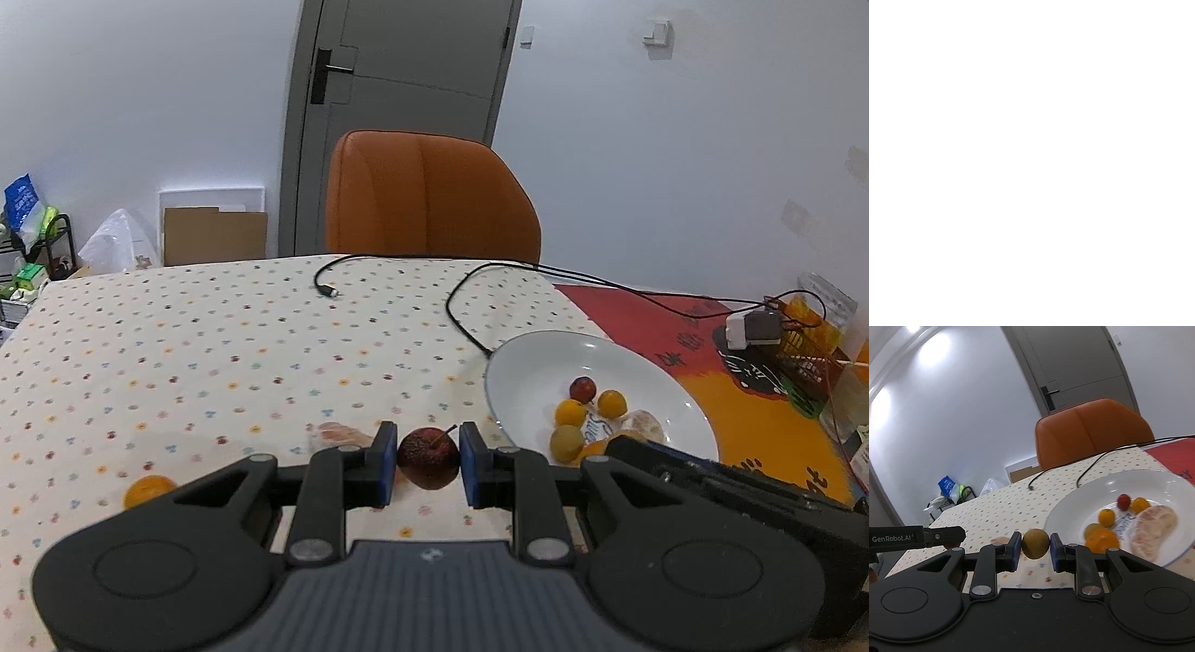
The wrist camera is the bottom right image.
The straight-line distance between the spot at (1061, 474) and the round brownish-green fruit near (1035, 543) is 0.37 metres.
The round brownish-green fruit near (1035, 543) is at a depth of 0.12 metres.
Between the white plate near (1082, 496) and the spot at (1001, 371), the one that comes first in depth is the white plate near (1082, 496).
